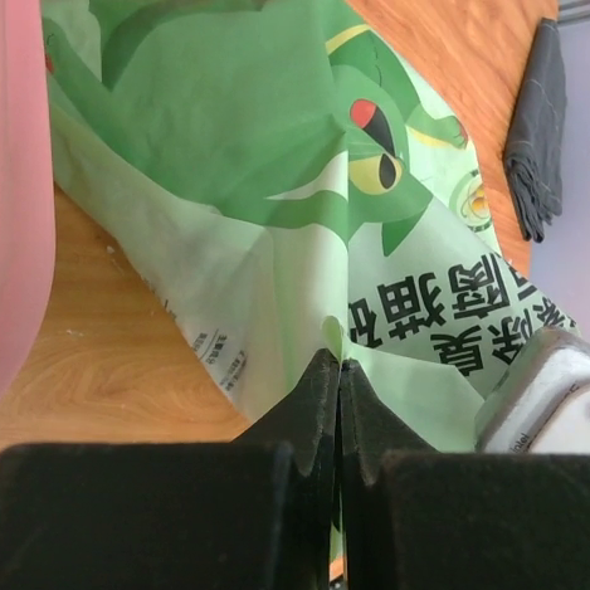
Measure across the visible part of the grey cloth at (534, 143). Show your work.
True size ≈ 28.7 cm
Edge pixels: (530, 238), (540, 24)
Size in the image = √((540 - 530)² + (238 - 24)²) = 214 px
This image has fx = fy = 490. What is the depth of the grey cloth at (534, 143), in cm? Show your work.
Depth = focal length · true size / size in the image = 490 · 28.7 / 214 = 65.7 cm
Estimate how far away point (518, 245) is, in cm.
69.5
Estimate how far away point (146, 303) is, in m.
0.237
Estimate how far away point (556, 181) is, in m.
0.731
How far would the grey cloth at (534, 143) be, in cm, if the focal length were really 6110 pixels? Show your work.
Depth = focal length · true size / size in the image = 6110 · 28.7 / 214 = 819.4 cm
